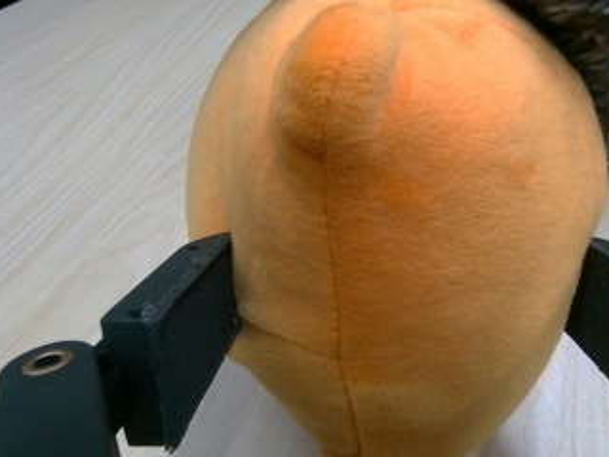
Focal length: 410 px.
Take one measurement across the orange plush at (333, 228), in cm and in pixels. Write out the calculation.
Actual size: about 8.6 cm
Endpoints: (191, 228), (592, 228)
Apparent size = 592 - 191 = 401 px
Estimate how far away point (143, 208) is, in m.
0.206
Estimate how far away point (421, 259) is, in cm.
6.4
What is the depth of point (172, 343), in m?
0.064
